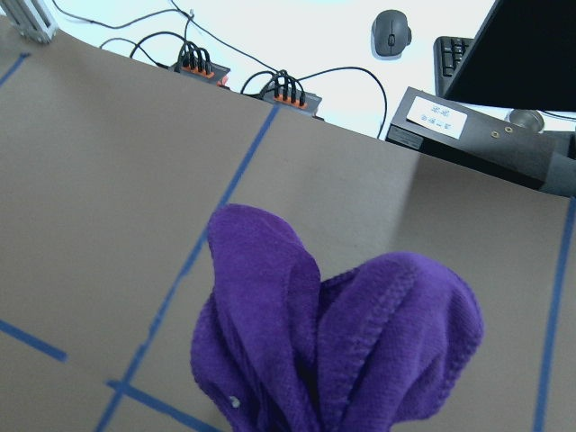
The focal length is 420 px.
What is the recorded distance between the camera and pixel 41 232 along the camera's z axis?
1.671 feet

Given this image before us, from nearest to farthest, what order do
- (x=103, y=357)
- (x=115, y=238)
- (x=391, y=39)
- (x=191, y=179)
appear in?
(x=103, y=357), (x=115, y=238), (x=191, y=179), (x=391, y=39)

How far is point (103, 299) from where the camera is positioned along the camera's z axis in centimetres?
47.2

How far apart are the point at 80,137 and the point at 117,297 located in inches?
9.50

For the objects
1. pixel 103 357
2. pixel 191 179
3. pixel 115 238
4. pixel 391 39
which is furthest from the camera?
pixel 391 39

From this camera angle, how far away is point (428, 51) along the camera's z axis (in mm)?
766

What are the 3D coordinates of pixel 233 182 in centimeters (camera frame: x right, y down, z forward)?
(-7.2, -4.2, 53.7)

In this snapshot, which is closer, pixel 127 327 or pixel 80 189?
pixel 127 327

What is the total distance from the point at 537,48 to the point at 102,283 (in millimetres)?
544

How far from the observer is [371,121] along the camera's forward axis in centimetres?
69.5

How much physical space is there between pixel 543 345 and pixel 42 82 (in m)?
0.740

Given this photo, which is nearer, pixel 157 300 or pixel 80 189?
pixel 157 300

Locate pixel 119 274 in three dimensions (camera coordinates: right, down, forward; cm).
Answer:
(-19.8, 6.9, 48.5)

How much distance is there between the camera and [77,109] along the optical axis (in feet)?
1.943

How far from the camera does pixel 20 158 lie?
0.558 m

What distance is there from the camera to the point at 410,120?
619 millimetres

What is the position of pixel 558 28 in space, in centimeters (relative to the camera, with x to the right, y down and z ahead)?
(26.8, -18.6, 41.2)

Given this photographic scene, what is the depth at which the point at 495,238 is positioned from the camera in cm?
49.8

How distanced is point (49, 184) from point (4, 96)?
180 mm

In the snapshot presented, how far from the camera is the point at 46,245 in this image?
0.502 meters

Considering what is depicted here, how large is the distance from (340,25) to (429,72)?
195mm

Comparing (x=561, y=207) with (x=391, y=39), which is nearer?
(x=561, y=207)

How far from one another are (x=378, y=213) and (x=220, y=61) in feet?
1.455
